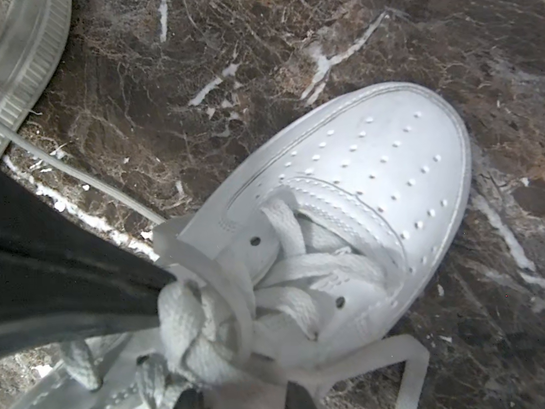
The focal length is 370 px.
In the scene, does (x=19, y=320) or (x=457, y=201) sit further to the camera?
(x=457, y=201)

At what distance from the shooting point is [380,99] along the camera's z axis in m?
0.159

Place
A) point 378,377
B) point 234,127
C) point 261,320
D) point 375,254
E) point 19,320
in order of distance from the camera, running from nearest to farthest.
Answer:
point 19,320 < point 261,320 < point 375,254 < point 378,377 < point 234,127

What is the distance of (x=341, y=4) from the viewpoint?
0.235 metres

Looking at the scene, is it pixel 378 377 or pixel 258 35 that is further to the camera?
pixel 258 35

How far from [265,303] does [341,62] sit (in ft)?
0.518

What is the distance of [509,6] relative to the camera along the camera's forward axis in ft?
0.711

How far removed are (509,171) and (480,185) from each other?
0.56 inches

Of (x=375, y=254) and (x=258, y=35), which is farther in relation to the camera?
(x=258, y=35)

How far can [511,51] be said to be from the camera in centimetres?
21.0

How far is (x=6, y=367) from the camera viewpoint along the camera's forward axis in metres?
0.210

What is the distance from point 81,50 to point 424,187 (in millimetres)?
252

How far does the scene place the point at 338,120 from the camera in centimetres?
16.0

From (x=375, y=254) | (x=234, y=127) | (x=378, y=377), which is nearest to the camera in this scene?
(x=375, y=254)

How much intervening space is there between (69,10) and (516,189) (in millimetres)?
305

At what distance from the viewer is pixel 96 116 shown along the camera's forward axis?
24.5cm

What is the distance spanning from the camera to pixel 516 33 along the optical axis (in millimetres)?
212

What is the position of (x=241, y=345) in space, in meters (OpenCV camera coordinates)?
(-0.009, 0.035, 0.102)

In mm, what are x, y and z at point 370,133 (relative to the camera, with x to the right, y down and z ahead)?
(38, -26, 152)

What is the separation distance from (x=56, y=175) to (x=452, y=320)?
0.244m

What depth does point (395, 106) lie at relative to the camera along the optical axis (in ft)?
0.510

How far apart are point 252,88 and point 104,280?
0.559 feet

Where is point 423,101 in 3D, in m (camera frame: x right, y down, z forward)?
(0.060, -0.039, 0.156)
